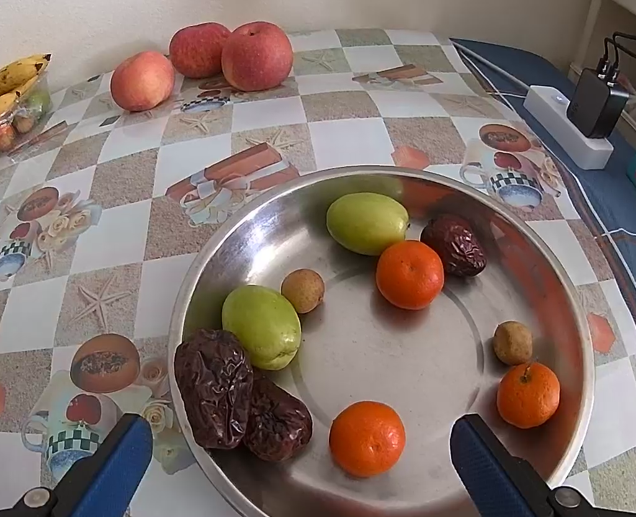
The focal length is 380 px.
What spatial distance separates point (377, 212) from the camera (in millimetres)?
227

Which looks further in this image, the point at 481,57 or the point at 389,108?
the point at 481,57

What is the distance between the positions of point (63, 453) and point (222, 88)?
0.39 metres

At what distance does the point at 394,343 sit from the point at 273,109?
247 millimetres

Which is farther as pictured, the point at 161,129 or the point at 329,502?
the point at 161,129

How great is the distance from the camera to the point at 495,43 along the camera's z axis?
49.8cm

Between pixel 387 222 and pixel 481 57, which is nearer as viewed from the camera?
pixel 387 222

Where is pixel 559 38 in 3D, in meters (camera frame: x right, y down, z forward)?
(0.410, -0.391, 0.474)

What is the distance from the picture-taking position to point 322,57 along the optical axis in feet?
1.40

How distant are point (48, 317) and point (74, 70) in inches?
17.17

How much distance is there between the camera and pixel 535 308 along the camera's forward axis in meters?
0.21

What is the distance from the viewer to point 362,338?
8.49 inches

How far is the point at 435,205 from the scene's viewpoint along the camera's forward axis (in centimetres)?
25.1

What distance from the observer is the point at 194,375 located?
0.488ft

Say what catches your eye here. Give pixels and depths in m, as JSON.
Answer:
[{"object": "steel plate", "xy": [563, 286], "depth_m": 0.197}, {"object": "charger", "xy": [571, 128], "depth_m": 0.318}]

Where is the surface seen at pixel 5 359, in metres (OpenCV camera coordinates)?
(-0.232, 0.066, 0.204)

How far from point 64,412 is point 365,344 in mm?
193

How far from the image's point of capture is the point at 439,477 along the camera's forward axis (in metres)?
0.17
